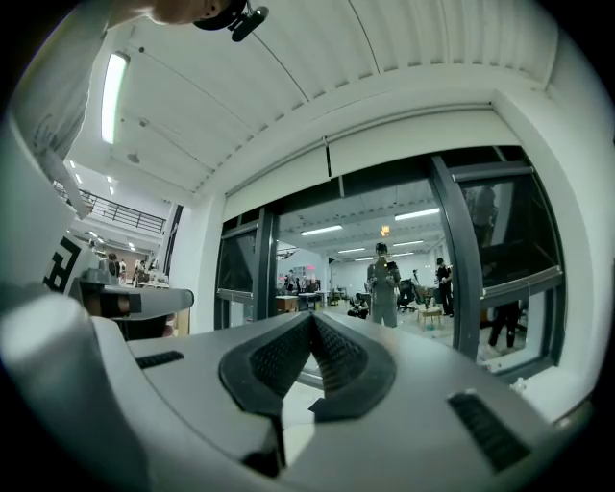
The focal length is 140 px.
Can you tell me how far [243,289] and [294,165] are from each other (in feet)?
4.937

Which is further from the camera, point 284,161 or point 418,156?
point 284,161

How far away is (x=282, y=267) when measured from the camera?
5.757 m

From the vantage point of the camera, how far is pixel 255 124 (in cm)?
130.7

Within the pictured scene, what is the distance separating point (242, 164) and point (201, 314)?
199.5 cm

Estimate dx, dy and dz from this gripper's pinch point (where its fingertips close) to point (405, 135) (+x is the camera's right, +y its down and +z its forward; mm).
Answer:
(739, -902, 767)

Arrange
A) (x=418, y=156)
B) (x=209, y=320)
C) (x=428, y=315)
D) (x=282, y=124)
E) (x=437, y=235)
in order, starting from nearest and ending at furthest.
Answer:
(x=418, y=156) → (x=282, y=124) → (x=209, y=320) → (x=428, y=315) → (x=437, y=235)

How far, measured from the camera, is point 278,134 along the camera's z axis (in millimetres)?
1288

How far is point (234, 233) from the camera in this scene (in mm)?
1772

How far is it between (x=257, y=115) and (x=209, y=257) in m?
1.858

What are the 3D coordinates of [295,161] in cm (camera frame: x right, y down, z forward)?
(-18.0, -86.7, 142.1)

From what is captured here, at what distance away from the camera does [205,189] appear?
2114mm

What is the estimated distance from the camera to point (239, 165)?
5.212 ft

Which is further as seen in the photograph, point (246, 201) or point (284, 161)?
point (246, 201)

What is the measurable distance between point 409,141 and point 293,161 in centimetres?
112.1

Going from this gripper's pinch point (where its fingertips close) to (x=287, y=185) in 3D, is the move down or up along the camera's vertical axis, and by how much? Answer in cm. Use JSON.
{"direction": "up", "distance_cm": 62.7}

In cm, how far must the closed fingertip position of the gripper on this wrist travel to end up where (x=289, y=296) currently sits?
489.5

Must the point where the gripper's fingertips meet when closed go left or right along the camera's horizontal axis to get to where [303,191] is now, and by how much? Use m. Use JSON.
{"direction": "left", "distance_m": 0.101}

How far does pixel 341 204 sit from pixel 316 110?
217.8cm

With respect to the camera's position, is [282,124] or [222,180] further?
[222,180]

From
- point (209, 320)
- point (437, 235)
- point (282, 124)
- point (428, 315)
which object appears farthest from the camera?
point (437, 235)

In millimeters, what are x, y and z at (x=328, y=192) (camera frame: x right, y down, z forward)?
(168, -538, 1486)

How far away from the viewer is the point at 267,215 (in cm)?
157.5

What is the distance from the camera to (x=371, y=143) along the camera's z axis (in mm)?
1010

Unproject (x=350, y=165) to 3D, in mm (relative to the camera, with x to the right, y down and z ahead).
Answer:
(304, -622, 1063)

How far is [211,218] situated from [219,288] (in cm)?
101.2

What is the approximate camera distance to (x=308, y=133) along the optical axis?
47.26 inches
